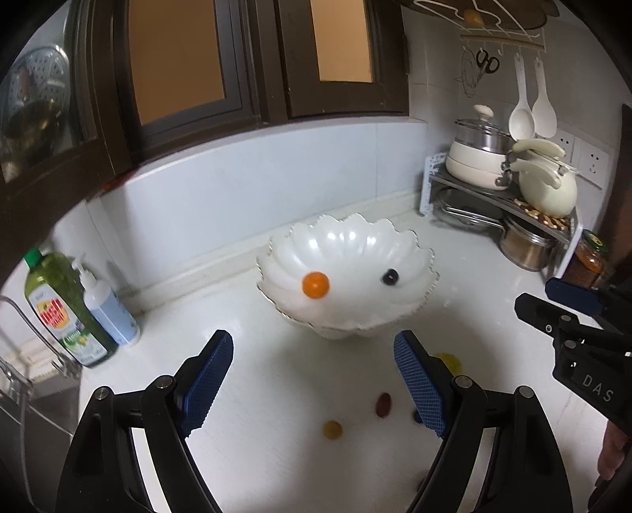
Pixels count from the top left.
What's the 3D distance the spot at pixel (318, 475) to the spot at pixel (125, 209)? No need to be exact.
19 in
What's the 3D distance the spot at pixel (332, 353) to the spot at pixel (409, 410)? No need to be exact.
5 in
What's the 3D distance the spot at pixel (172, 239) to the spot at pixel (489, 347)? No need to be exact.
22 in
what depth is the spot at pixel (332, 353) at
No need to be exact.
13 in
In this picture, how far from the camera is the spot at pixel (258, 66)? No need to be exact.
14 in
